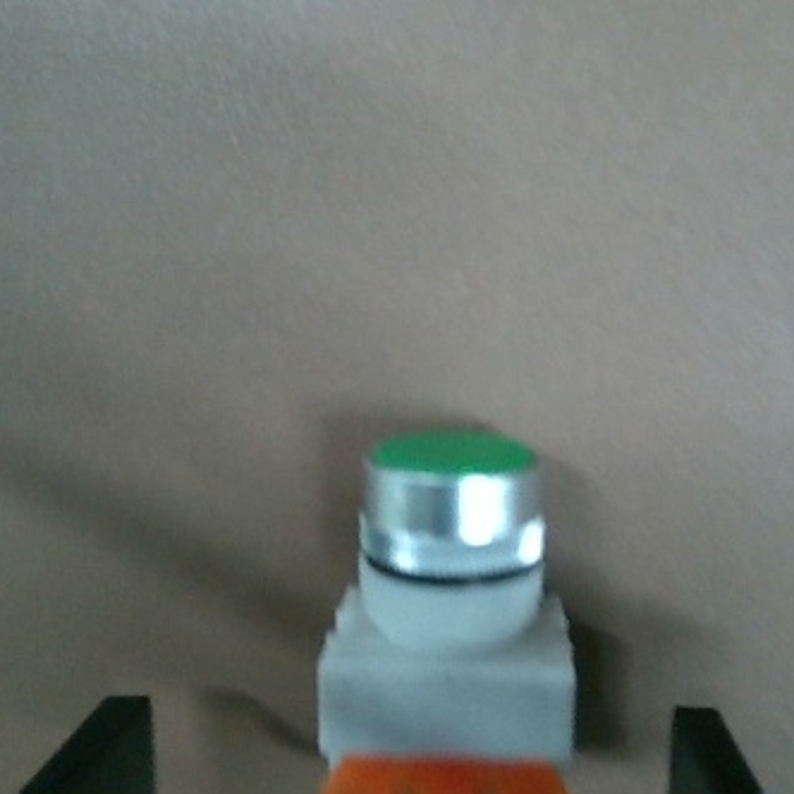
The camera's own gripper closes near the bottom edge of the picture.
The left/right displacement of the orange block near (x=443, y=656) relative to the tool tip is 0.7 centimeters to the right.
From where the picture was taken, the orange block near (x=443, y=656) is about 12.7 centimeters away.
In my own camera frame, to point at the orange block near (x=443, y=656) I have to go up.
